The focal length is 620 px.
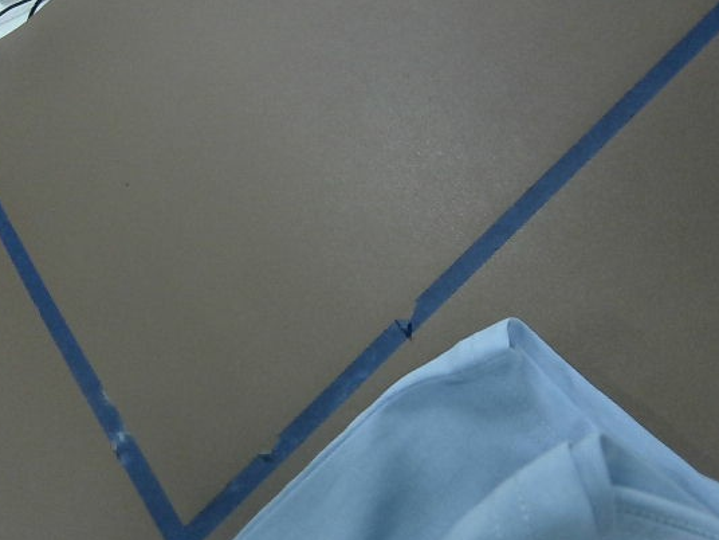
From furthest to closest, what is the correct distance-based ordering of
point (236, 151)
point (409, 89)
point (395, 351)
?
point (236, 151) > point (409, 89) > point (395, 351)

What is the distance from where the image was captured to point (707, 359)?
0.208 m

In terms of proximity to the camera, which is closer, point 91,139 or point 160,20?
point 91,139

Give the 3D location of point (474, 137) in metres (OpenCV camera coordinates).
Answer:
(0.052, -0.060, 0.283)

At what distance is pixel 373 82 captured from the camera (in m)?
0.321

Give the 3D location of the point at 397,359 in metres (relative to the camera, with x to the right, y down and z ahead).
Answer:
(0.016, 0.036, 0.250)

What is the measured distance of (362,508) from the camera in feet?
0.737

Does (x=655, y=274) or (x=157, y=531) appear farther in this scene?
(x=157, y=531)

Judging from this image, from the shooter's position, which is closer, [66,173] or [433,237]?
[433,237]

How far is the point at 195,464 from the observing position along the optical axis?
266 mm

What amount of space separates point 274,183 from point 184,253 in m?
0.058

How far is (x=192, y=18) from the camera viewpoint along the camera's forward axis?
1.320 ft

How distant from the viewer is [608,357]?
22.0 centimetres

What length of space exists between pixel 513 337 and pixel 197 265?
0.539 ft

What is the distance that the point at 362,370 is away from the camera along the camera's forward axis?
25.4 centimetres

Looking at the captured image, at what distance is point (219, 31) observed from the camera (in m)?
0.386

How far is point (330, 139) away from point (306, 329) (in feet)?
0.334

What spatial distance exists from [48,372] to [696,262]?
0.303 metres

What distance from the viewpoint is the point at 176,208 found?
336 millimetres

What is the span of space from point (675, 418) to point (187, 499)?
7.59 inches

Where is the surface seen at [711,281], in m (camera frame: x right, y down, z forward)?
(0.127, 0.004, 0.217)

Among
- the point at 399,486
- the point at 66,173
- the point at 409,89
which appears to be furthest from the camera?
the point at 66,173

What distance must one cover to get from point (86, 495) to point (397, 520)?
0.148 meters
